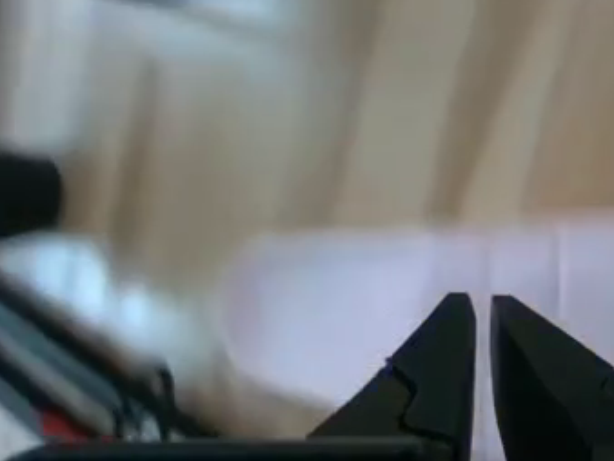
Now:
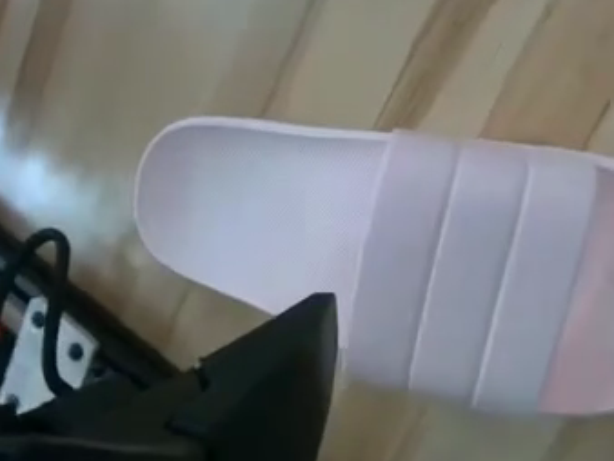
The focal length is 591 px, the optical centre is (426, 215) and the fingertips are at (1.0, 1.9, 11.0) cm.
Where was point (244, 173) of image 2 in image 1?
[313, 280]
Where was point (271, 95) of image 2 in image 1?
[328, 202]
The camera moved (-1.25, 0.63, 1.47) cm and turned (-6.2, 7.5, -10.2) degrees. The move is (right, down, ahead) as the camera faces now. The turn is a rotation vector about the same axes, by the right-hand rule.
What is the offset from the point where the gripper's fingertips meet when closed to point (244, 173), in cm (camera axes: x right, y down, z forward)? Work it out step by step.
Match in image 1: (313, 280)
Lens distortion: small
Corrected for the turn = (313, 280) rotated by (6.2, -7.5, 10.2) degrees = (227, 189)
Disparity in x = 227 - 244 = -17 px
Pixels from centre = 227 - 426 = -199 px
Depth = (focal length · move right - pixels from centre · move ahead) / disparity = (591 · (-1.25) - (-199) · 1.47) / (-17) = (-738.75 - (-292.53)) / (-17) = -446.22 / (-17) = 26.2 cm
Right of the camera = (x - centre x) · depth / focal length = (244 - 426) · 26.2 / 591 = -8.1 cm
Down from the camera = (y - centre y) · depth / focal length = (173 - 215) · 26.2 / 591 = -1.9 cm
From the fingertips = (right, down, depth) - fingertips = (-8.1, -1.9, 26.2) - (1.0, 1.9, 11.0) = (-9.1, -3.8, 15.2) cm
Would the fingertips close on that exact spot? no
